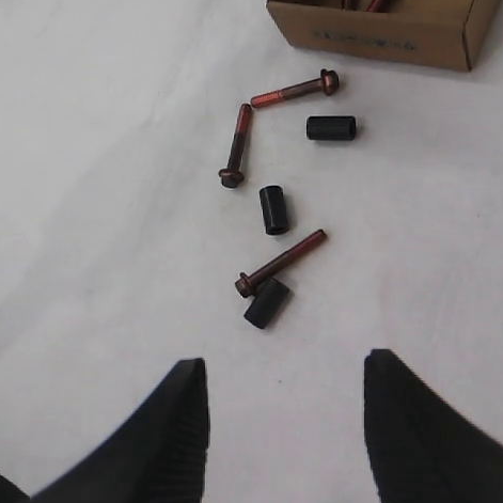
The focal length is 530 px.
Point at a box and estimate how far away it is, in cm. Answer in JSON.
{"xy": [424, 30], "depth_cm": 31.7}
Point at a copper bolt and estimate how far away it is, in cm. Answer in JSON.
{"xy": [232, 176], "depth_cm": 38.1}
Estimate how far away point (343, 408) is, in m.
0.32
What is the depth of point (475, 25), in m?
0.32
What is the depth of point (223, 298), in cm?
37.1
